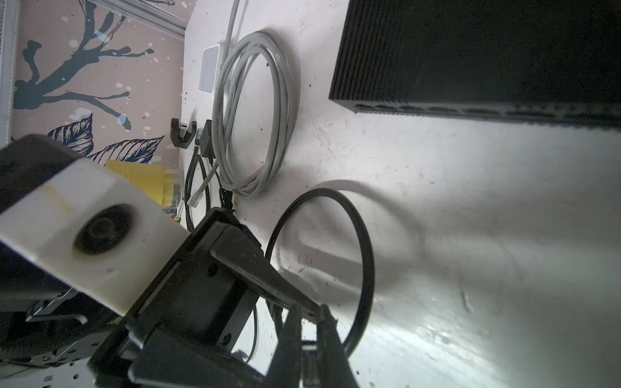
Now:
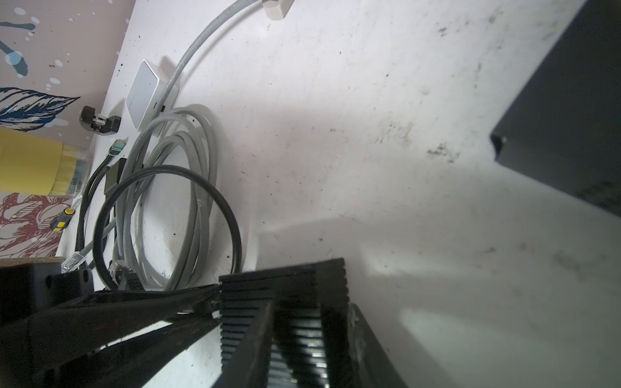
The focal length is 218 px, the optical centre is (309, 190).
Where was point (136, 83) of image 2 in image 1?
[202, 70]
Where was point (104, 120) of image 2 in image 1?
[186, 127]
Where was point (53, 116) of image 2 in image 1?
[151, 155]
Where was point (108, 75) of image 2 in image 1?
[178, 113]
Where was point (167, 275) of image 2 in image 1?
[265, 160]
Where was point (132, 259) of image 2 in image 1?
[235, 177]
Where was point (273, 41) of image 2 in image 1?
out of view
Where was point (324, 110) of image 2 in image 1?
out of view
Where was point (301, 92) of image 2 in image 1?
out of view
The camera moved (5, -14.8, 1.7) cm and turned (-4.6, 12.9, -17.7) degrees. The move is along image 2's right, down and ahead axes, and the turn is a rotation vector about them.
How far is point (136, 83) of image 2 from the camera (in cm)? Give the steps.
In image 1: (202, 70)
Lens distortion: small, but non-square pixels can throw off triangulation
Estimated depth: about 30.6 cm
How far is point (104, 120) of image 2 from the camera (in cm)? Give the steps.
In image 1: (186, 127)
Lens distortion: small
Corrected for the turn = (186, 127) rotated by (4.6, -12.9, 17.7) degrees = (140, 45)
Disparity in y = 45 - 120 = -75 px
Pixels from centre = 45 - 190 = -145 px
Depth = (focal length * move down - pixels from centre * move ahead) / disparity = (218 * (-14.8) - (-145) * 1.7) / (-75) = (-3226.4 - (-246.5)) / (-75) = -2979.9 / (-75) = 39.7 cm
